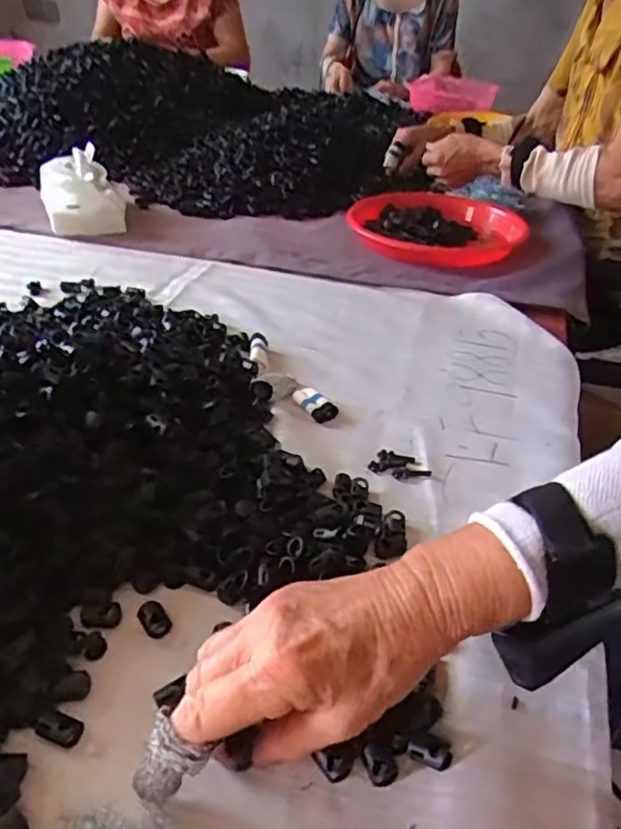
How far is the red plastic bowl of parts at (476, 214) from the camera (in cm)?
80.8
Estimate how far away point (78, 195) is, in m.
0.782
